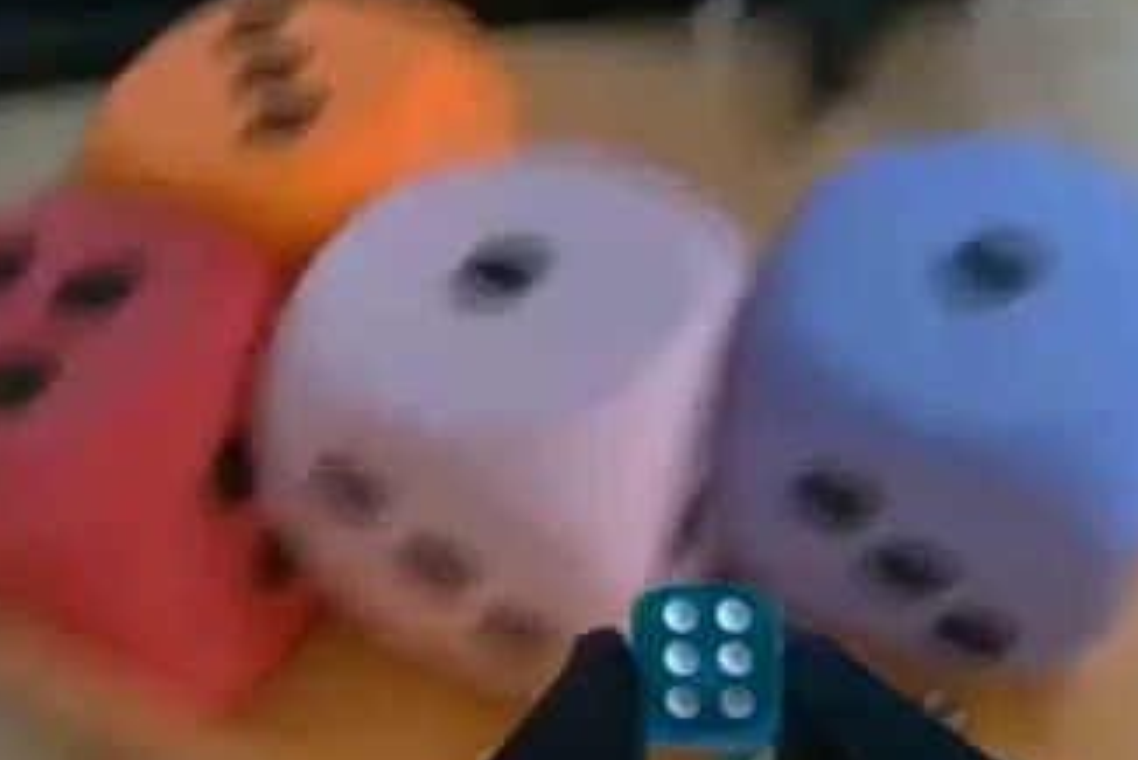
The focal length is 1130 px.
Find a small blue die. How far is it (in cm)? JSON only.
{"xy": [709, 625], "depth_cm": 9.8}
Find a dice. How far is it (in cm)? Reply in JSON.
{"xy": [15, 397], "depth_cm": 19.7}
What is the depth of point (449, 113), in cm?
25.2
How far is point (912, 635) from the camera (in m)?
0.225
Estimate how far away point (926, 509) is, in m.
0.197
